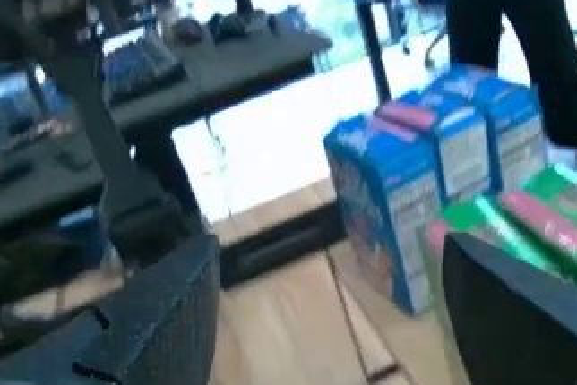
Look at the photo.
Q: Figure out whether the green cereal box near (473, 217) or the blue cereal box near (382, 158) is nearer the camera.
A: the green cereal box
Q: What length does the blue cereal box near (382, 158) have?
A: 0.136 metres
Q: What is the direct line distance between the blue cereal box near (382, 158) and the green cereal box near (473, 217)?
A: 0.094 metres
